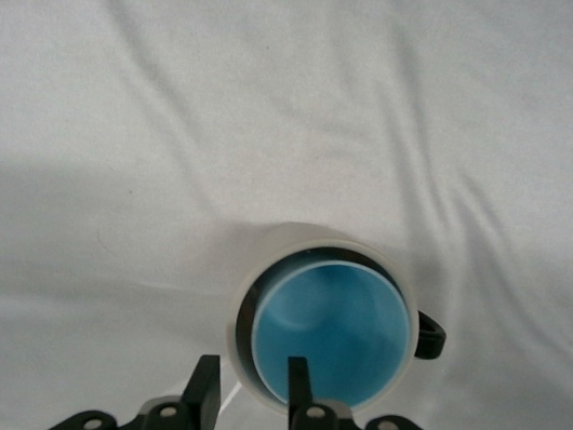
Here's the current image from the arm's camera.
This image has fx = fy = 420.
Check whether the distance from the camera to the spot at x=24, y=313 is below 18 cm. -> No
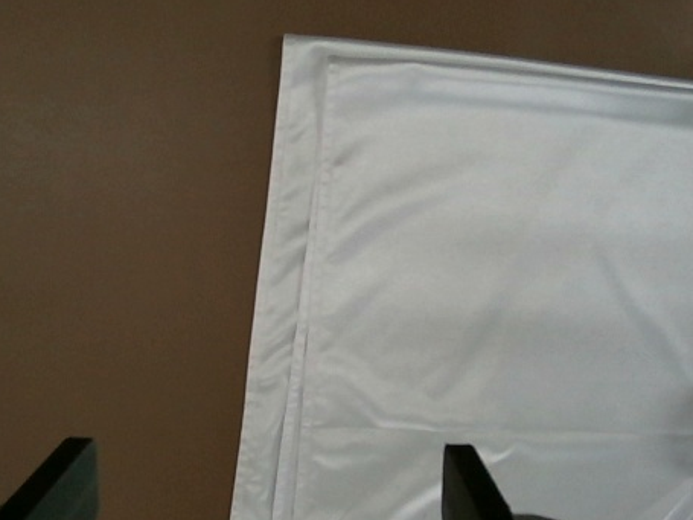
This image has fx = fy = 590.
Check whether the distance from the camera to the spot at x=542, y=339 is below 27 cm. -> No
